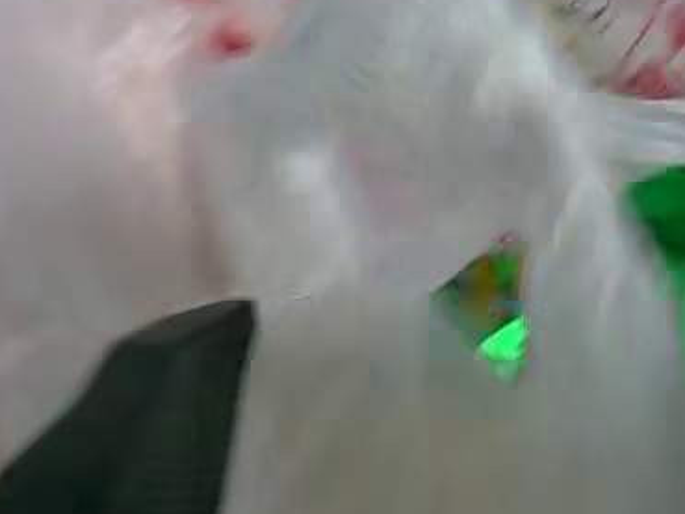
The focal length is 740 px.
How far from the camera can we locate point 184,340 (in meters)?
0.08

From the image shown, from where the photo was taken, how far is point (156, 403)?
6.9 centimetres

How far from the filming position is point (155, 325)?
0.09m

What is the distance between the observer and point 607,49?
370mm

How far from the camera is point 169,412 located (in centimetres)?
7.1
